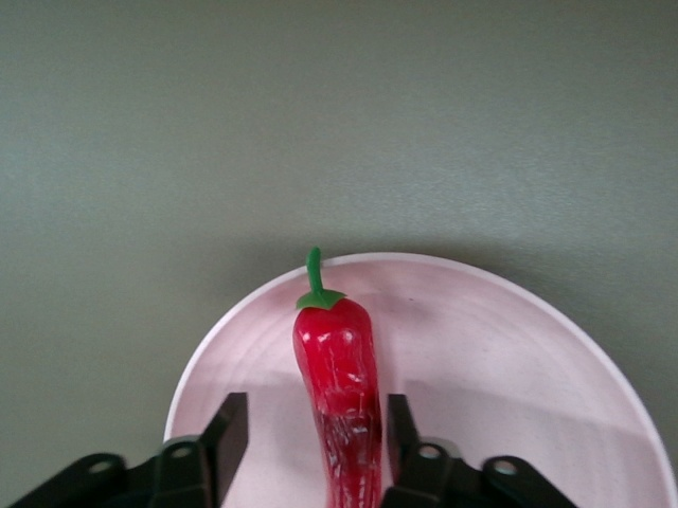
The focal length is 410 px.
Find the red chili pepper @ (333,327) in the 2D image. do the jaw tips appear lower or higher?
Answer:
lower
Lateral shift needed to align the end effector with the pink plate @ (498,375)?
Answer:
right by 2.8 in
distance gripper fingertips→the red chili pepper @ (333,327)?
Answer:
1.7 in
